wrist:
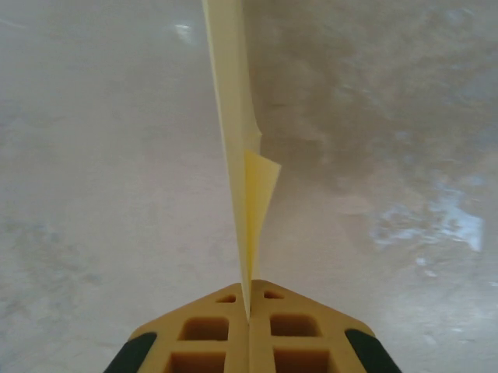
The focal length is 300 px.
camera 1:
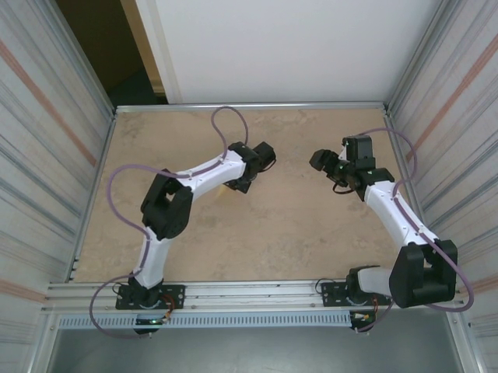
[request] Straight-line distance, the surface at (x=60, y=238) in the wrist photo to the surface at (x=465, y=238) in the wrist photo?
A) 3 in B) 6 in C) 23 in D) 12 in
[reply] D
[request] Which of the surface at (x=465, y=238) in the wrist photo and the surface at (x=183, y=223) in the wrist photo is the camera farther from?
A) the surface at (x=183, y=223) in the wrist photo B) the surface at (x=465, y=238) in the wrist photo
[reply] A
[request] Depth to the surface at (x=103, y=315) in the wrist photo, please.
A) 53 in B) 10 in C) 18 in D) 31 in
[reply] B
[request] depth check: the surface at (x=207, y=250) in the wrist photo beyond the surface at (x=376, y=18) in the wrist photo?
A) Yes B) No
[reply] A
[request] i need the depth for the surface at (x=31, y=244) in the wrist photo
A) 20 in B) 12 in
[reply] B
